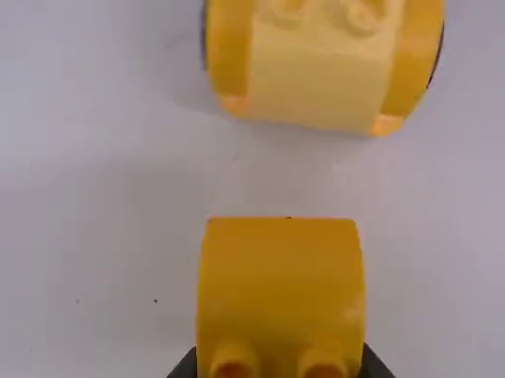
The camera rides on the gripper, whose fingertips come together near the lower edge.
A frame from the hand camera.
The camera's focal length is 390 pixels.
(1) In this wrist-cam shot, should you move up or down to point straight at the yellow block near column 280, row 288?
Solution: up
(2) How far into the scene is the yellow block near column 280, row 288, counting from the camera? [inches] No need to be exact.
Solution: 3
